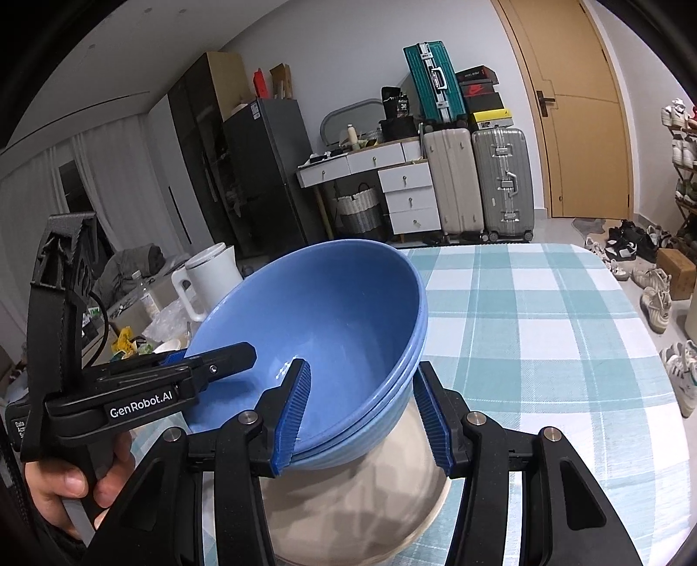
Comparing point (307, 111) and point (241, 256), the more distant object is point (241, 256).
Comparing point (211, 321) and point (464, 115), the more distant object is point (464, 115).
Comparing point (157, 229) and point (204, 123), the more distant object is point (157, 229).
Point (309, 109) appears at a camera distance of 2.22 metres.
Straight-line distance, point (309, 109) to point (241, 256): 1.95 metres.
